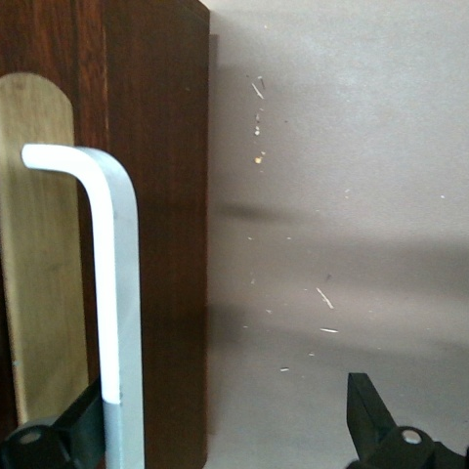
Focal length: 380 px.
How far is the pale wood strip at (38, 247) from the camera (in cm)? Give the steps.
True size ≈ 2.9 cm
Endpoints: (1, 251), (79, 243)
Apparent size = √((79 − 1)² + (251 − 243)²) = 78 px
Depth = focal length × true size / apparent size = 380 × 2.9 / 78 = 14.1 cm
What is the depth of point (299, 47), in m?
0.23
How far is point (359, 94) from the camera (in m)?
0.23
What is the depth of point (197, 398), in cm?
28.1
